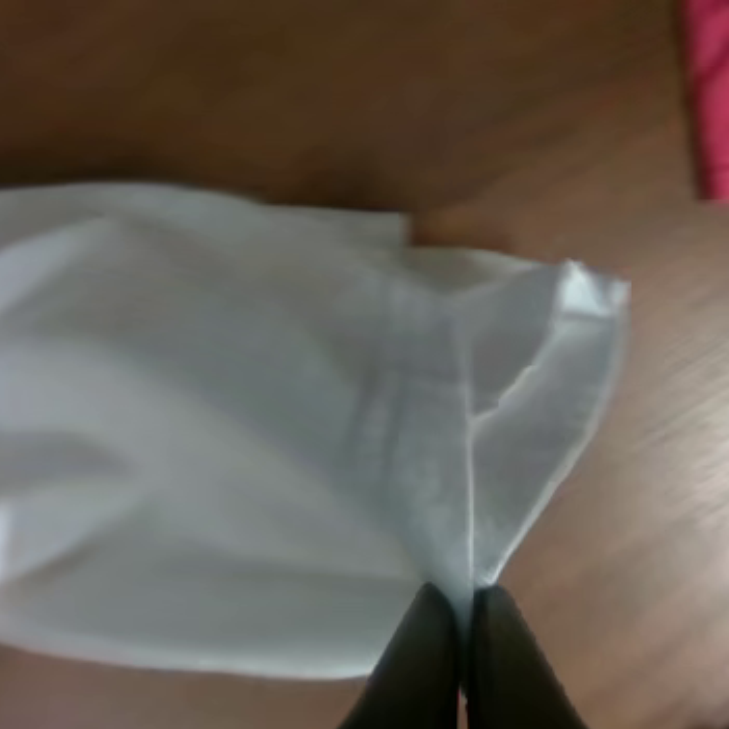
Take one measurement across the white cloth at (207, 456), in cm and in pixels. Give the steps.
Real span ≈ 19.8 cm
Edges: (202, 669), (214, 194)
Span in pixels = √((214 - 202)² + (669 - 194)²) = 475 px
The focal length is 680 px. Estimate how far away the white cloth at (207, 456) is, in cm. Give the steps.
Depth = focal length × real span / span in pixels = 680 × 19.8 / 475 = 28.3 cm
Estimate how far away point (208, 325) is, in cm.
26.7
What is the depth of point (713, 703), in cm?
35.5
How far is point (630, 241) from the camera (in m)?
0.32
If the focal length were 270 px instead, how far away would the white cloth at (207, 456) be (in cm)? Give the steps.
Depth = focal length × real span / span in pixels = 270 × 19.8 / 475 = 11.3 cm
